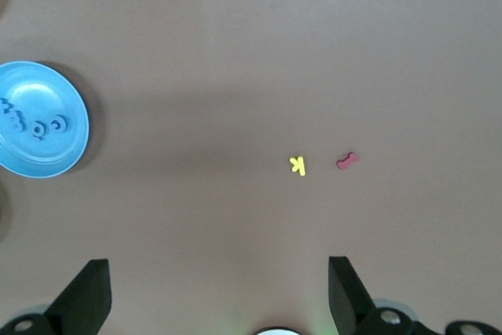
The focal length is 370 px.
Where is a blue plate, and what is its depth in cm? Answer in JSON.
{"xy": [29, 112], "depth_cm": 62.4}
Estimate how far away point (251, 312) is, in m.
0.709
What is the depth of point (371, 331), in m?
0.098
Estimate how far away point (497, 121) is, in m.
0.590
